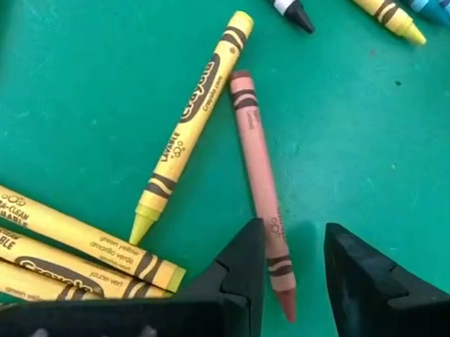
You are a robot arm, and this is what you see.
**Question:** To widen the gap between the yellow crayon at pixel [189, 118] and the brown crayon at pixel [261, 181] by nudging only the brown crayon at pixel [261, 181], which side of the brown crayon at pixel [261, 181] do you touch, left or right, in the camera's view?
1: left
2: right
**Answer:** 1

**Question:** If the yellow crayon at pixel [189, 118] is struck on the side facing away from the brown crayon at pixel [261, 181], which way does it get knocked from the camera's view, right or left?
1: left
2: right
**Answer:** 2

